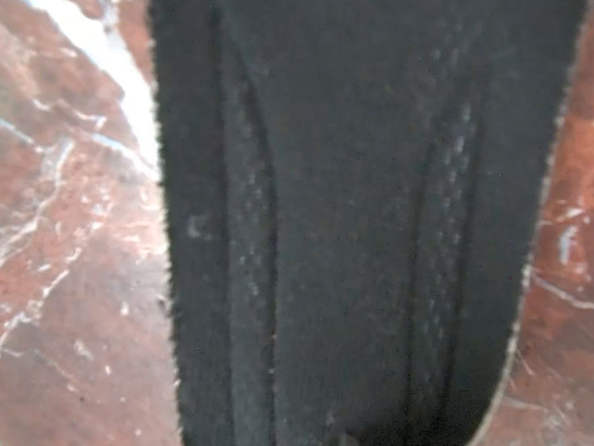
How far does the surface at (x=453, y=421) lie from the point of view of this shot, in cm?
8.3
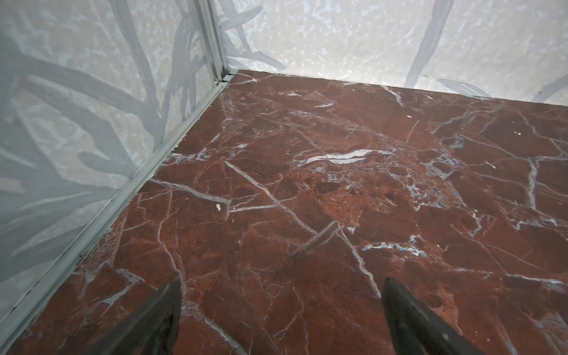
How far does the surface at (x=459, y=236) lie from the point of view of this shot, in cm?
18.8
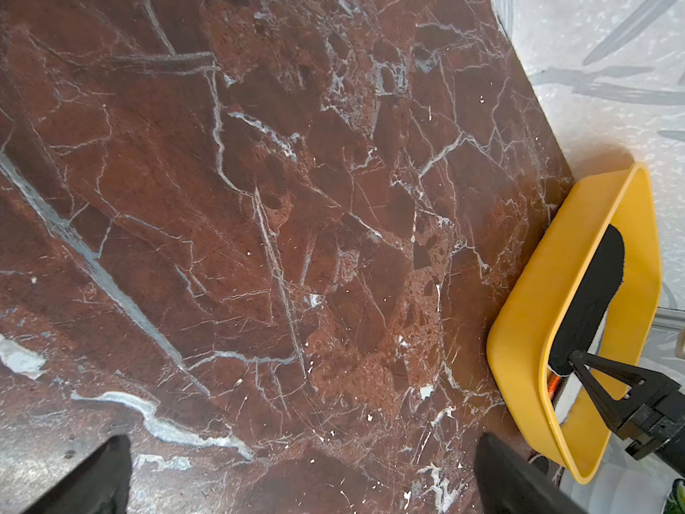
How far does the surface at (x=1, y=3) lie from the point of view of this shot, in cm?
14.3
